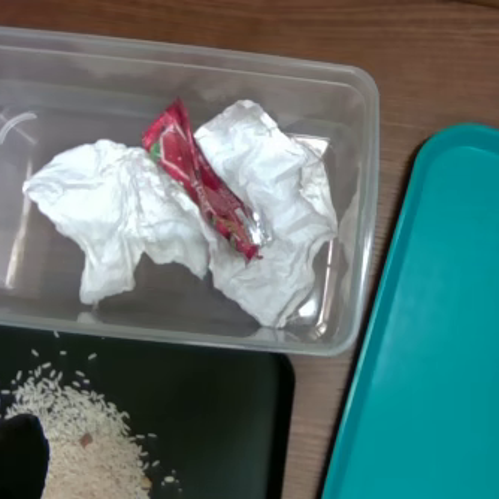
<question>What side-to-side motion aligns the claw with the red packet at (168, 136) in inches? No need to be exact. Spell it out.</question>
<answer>left: three inches</answer>
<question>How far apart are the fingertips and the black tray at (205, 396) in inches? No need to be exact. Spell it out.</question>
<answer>twelve inches</answer>
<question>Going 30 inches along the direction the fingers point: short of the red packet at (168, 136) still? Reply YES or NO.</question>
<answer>NO</answer>
